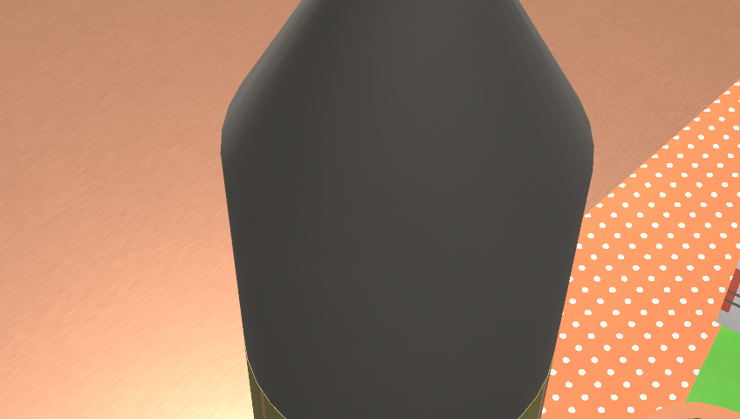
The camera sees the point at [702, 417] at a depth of 50.2 centimetres.
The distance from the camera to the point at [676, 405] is 50.6 centimetres.
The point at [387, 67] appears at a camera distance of 25.9 centimetres.
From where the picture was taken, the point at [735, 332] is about 55.0 centimetres away.
